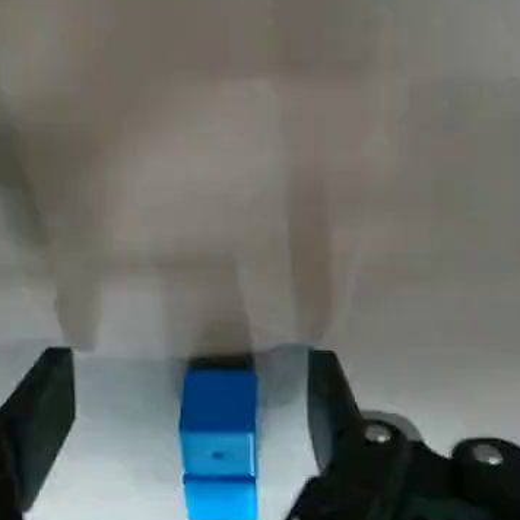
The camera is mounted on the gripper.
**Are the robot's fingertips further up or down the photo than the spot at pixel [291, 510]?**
up

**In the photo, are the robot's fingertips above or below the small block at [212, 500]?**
above

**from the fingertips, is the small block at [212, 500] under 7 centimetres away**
yes

